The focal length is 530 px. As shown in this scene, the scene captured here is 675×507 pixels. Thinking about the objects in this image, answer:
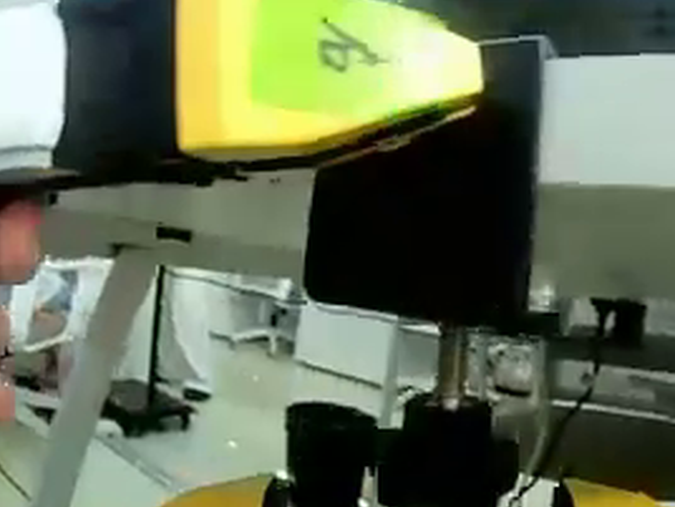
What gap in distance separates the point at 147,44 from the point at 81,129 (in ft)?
0.051

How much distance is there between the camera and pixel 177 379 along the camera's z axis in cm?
224.4

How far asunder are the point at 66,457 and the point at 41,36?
0.719 metres

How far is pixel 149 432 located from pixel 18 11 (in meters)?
1.948

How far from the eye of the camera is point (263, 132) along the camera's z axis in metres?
0.074

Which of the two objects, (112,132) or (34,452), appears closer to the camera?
(112,132)

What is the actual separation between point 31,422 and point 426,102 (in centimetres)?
171.1

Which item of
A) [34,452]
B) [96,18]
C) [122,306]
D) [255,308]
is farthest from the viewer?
[255,308]

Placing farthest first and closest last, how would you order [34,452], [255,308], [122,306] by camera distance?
[255,308] → [34,452] → [122,306]

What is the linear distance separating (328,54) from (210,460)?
1783 mm

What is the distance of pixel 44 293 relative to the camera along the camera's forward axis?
1.342 meters

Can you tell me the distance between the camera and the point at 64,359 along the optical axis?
56.95 inches

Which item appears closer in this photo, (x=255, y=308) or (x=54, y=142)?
(x=54, y=142)

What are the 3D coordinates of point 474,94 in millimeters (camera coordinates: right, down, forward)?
(24, -28, 89)

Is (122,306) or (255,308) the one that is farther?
(255,308)

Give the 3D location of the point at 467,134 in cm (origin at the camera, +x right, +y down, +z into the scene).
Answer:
(2.4, -2.2, 9.6)

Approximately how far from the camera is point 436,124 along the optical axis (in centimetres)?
9.8

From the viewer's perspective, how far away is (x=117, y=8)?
0.228 feet

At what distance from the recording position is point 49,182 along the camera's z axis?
8.7 centimetres

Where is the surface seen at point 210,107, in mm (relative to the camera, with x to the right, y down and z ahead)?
(-18, -20, 71)

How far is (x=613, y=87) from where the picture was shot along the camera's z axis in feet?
0.270

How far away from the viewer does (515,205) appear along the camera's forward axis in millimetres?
90
